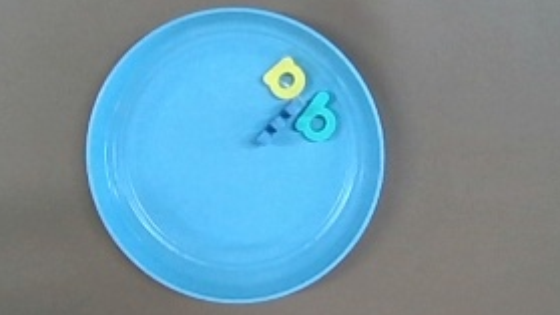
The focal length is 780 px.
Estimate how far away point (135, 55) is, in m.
0.51
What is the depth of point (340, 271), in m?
0.54
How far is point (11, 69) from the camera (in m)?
0.54
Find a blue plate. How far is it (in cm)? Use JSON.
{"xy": [191, 215], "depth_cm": 53.9}
